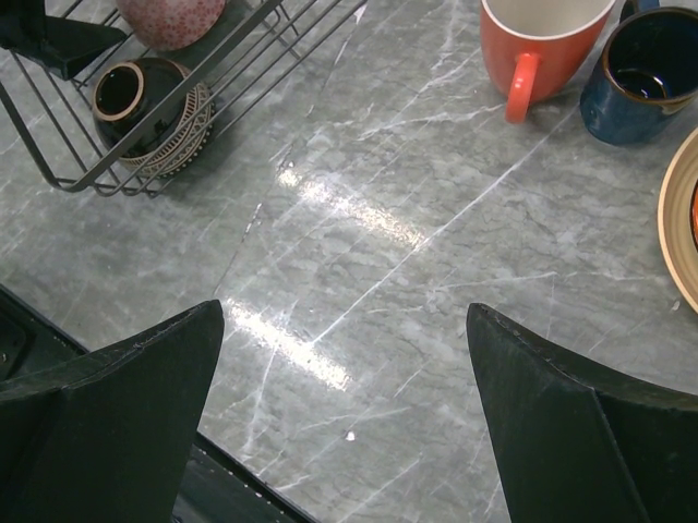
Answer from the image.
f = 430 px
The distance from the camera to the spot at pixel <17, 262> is 470 millimetres.
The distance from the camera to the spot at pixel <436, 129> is 370 millimetres.
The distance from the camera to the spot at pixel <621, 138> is 314 millimetres.
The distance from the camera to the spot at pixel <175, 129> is 366 millimetres.
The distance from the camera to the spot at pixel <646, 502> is 61 millimetres.
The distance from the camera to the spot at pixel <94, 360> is 93 millimetres.
